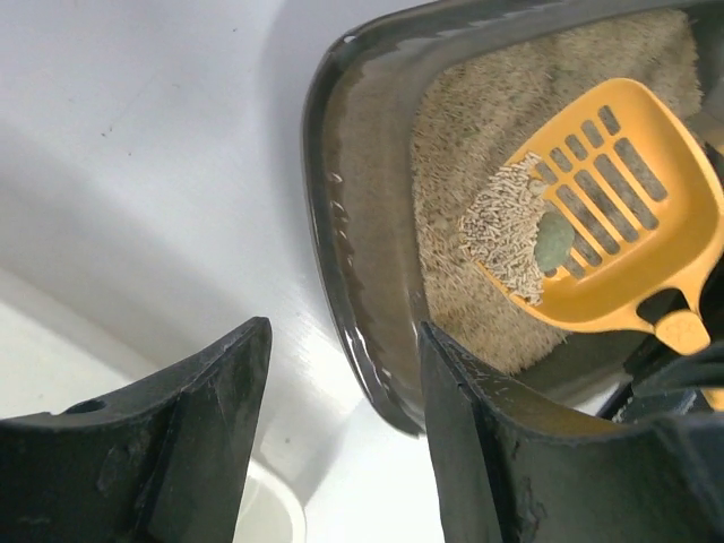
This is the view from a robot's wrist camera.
Relative to the camera, the surface at (324,158) sits at a depth of 23.2 centimetres.
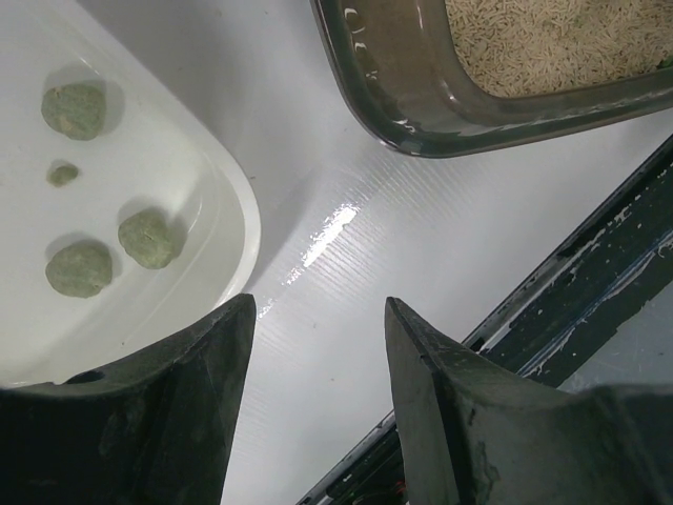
Relative to the camera, the surface at (164,289) sits at a depth of 29.2 centimetres.
